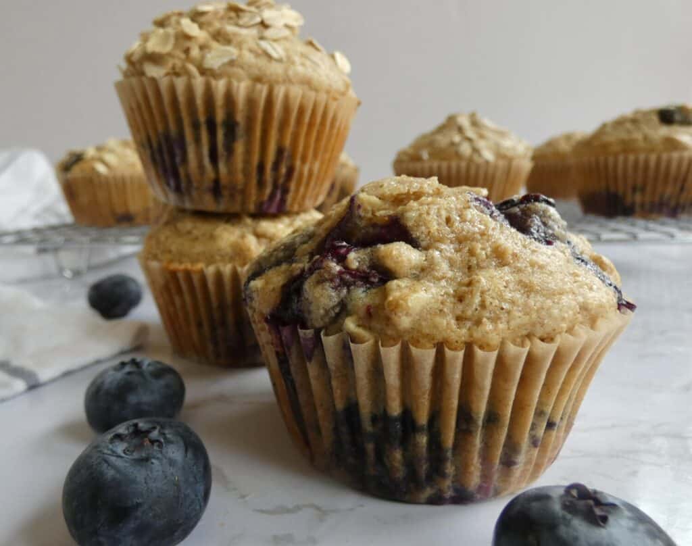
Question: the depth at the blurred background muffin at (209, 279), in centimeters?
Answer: In camera coordinates, the blurred background muffin at (209, 279) has a depth of 24.4 cm.

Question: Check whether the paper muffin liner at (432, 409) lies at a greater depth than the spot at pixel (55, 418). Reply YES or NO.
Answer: NO.

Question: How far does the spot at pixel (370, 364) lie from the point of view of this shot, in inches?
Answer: Seen from the camera, the spot at pixel (370, 364) lies at a depth of 6.7 in.

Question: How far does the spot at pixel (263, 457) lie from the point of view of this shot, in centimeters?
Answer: From the lens, the spot at pixel (263, 457) is about 19.7 cm away.

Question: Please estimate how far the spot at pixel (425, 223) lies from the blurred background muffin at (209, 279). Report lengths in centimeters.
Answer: The spot at pixel (425, 223) and the blurred background muffin at (209, 279) are 8.7 cm apart.

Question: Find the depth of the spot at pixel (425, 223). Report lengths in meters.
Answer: The z-distance from the camera to the spot at pixel (425, 223) is 0.177 m.

